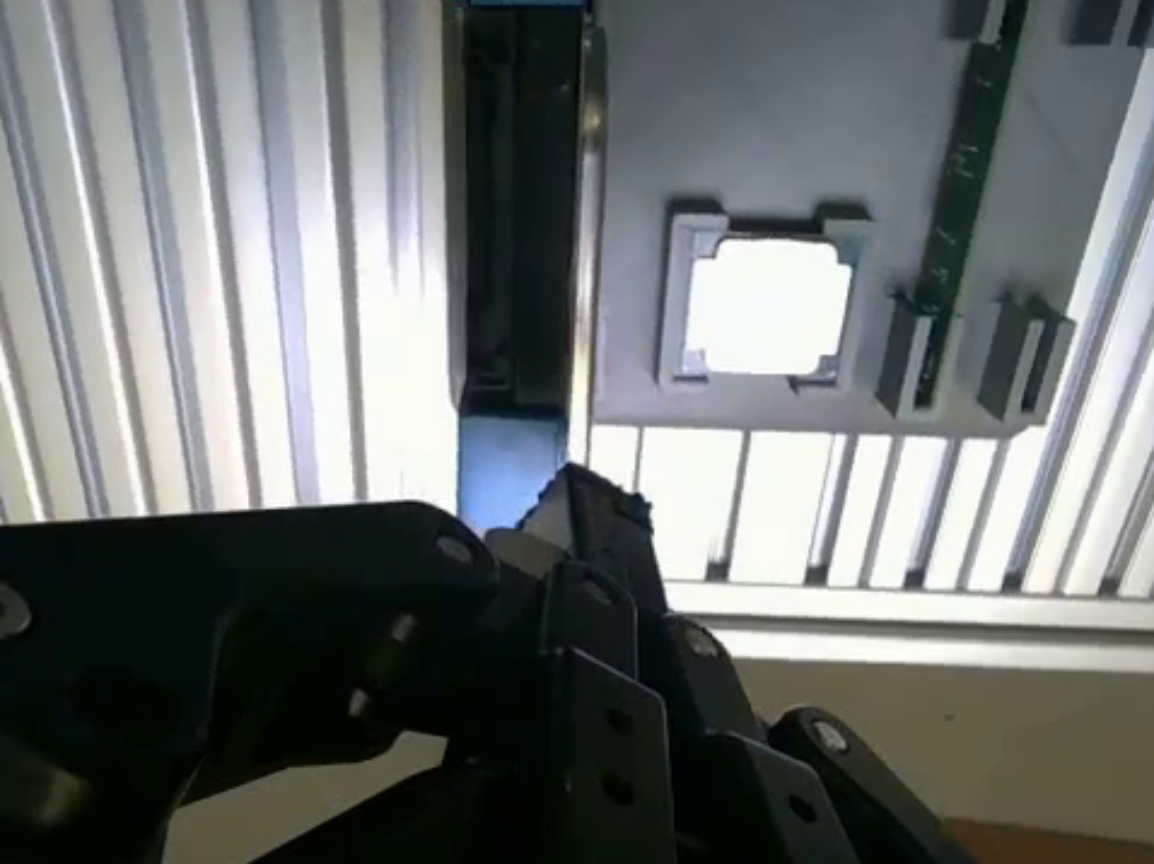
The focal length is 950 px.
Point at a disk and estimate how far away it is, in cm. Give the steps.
Location: (517, 230)
Endpoints: (466, 211), (574, 212)
Size in the image = √((574 - 466)² + (212 - 211)²) = 108 px
Actual size ≈ 1.9 cm
Depth = focal length × actual size / size in the image = 950 × 1.9 / 108 = 16.7 cm
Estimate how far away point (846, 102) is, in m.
0.282
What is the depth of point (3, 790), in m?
0.063
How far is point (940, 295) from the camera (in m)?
0.296
